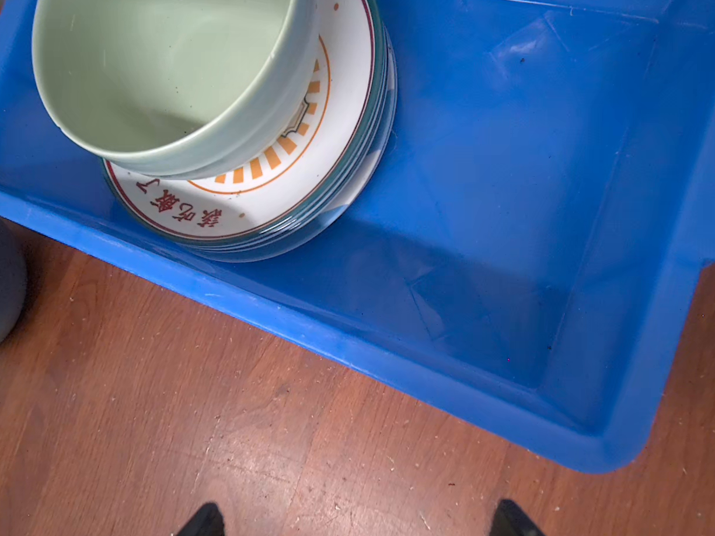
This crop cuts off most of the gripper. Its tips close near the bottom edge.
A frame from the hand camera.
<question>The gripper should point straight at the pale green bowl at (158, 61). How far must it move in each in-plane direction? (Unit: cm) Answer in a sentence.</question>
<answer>Depth aside, aligning with the pale green bowl at (158, 61) needs a move of 12.4 cm to the left and 10.2 cm up.</answer>
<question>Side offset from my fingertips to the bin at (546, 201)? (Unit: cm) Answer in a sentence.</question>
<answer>The off-center distance of the bin at (546, 201) from the gripper centerline is 11.4 cm to the right.</answer>
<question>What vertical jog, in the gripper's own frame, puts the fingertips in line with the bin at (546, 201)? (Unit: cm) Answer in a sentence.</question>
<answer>Aligning the fingers with the bin at (546, 201), as seen in the wrist camera, takes a vertical move of 3.3 cm up.</answer>
